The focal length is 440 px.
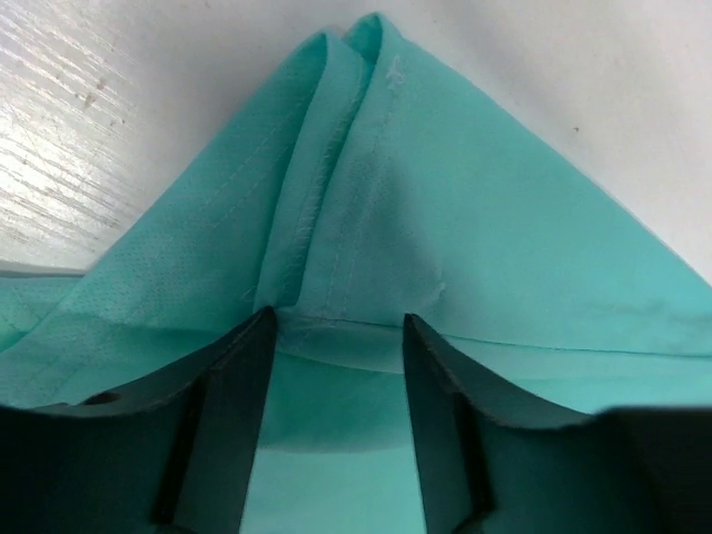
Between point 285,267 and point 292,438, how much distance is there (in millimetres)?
78

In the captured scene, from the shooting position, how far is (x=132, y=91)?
110 millimetres

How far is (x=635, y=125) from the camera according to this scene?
6.51 inches

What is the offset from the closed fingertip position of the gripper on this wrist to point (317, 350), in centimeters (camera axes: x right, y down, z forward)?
(-0.7, 1.2, 1.0)

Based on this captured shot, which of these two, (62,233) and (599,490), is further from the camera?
(62,233)

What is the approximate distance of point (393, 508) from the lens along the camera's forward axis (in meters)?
0.231

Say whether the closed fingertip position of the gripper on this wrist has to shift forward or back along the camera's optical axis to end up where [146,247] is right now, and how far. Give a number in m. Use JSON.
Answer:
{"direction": "back", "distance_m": 0.025}

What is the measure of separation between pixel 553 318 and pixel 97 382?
0.588 feet

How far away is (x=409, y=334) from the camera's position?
12.8cm

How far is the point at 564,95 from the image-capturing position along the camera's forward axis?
0.490 ft

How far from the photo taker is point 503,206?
16.2 cm

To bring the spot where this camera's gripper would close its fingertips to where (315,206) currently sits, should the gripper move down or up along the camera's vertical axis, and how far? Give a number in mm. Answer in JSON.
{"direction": "up", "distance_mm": 37}

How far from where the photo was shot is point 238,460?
4.10 inches

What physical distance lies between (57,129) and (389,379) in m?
0.140

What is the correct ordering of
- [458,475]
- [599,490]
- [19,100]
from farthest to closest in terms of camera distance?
[19,100] > [458,475] > [599,490]

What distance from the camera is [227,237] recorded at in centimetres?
13.1

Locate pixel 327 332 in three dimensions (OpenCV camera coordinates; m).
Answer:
(-0.009, 0.022, 0.154)

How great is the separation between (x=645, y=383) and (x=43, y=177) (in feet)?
0.926

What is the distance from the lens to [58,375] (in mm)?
129

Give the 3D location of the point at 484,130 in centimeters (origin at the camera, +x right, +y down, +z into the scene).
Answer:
(4.3, -4.6, 14.4)

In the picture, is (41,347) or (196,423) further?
(41,347)

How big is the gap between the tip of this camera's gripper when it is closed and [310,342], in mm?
14

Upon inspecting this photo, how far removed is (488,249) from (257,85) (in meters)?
0.102

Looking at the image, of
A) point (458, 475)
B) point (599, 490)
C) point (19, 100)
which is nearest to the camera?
point (599, 490)

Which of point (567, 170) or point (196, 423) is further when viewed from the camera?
point (567, 170)

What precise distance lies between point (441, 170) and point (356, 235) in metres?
0.036

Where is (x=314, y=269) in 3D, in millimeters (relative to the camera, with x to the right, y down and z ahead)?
(-13, 0, 143)
